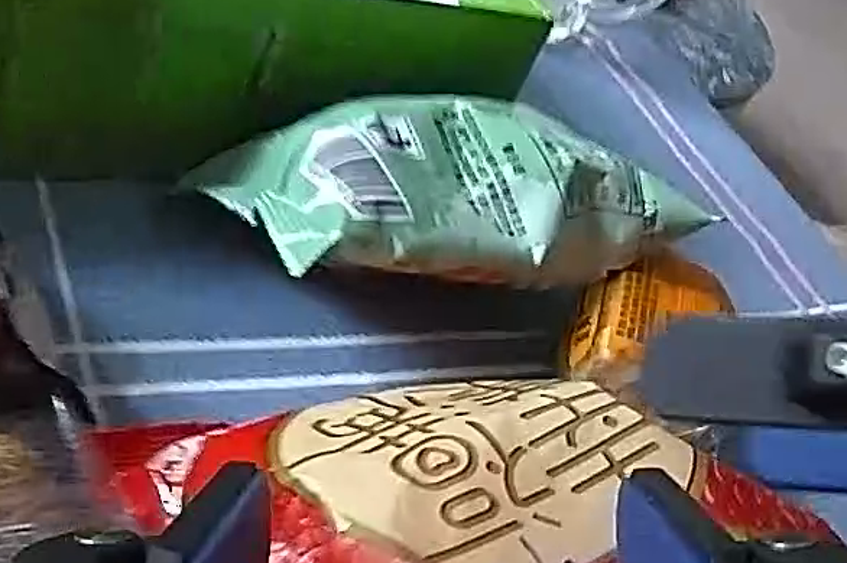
How much is the distance from the green snack bag @ (424, 186) to the green box @ (112, 49)?
8.7 centimeters
Compute the depth of the green box @ (112, 49) in camera coordinates.
26.6 centimeters
Along the viewing direction, how far away is the green snack bag @ (424, 186)?
26.7 centimeters
If you measured the green snack bag @ (424, 186) with a tape, what would you get along its longest side?
14.0 centimeters
